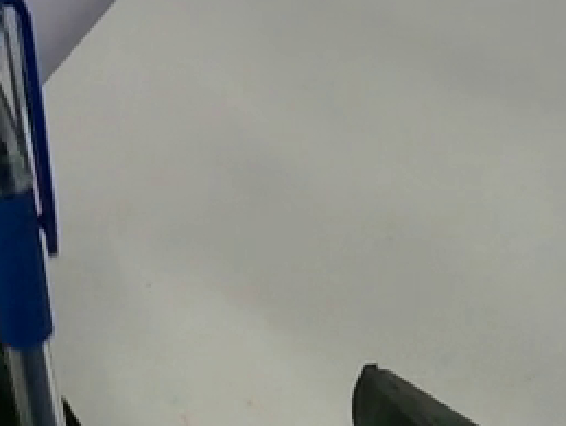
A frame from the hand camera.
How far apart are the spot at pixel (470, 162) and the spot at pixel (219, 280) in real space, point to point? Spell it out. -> Fifteen centimetres.
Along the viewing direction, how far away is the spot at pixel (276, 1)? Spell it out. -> Fifty-nine centimetres.
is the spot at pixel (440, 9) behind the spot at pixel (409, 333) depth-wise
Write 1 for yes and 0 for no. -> 1
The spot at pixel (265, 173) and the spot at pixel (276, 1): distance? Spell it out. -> Fourteen centimetres.
